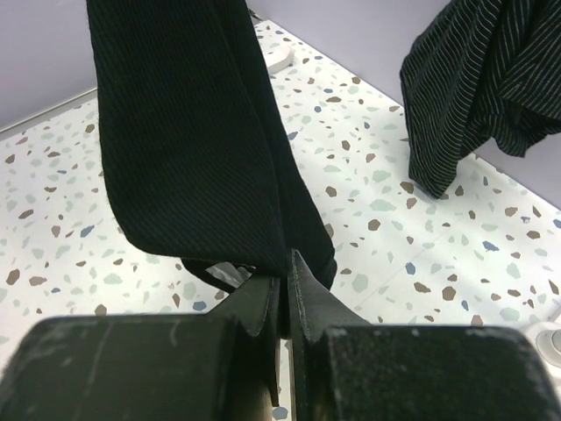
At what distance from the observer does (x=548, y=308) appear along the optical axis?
38.2cm

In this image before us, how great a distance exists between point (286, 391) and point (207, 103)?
31.9 cm

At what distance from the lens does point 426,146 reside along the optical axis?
1.356ft

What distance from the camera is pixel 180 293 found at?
1.352 feet

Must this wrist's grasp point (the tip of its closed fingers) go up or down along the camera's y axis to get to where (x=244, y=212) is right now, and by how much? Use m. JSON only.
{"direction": "up", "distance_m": 0.019}

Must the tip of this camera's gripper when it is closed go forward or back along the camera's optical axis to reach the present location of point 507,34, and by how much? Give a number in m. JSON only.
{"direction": "forward", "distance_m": 0.143}

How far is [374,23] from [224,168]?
1.726ft

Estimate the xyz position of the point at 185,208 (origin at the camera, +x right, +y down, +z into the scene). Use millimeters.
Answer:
(-32, -2, 110)

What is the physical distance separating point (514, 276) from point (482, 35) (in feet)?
0.890

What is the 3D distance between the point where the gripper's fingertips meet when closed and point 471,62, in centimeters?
28.7

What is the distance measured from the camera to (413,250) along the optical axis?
16.87 inches

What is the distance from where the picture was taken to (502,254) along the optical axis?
0.420 m

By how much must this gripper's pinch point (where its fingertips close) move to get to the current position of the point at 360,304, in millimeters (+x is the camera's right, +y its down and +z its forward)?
(85, 84, 246)

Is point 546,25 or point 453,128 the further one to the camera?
point 453,128

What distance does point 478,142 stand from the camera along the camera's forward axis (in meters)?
0.404

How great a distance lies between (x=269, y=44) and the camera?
0.687 meters

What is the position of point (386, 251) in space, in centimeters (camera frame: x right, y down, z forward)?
(12.3, 4.4, 43.0)

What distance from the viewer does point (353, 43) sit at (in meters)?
0.589

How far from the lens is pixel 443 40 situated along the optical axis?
331 mm

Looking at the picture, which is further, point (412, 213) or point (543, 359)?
point (412, 213)

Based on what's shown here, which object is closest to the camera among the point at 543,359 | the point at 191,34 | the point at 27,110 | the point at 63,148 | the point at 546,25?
the point at 191,34

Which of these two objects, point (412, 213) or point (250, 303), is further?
point (412, 213)

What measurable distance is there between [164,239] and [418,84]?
1.173 feet

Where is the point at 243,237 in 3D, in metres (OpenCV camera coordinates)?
(-0.014, 0.007, 0.109)

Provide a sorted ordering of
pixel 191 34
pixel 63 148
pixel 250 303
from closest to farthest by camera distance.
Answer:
pixel 250 303 < pixel 191 34 < pixel 63 148

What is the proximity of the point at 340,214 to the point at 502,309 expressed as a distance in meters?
0.217

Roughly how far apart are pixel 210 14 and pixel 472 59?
29.0 centimetres
